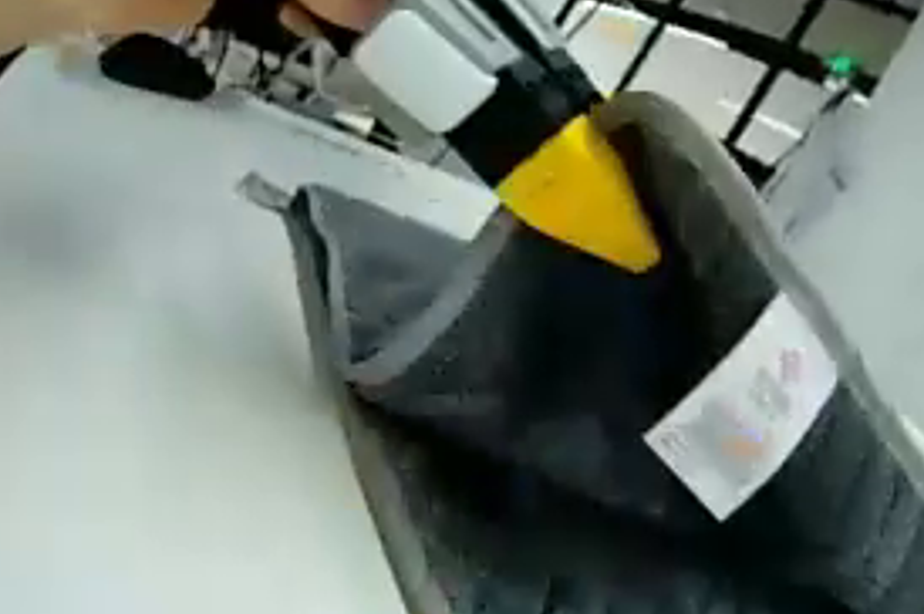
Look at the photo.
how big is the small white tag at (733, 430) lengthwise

about 48mm

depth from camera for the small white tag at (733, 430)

about 171mm

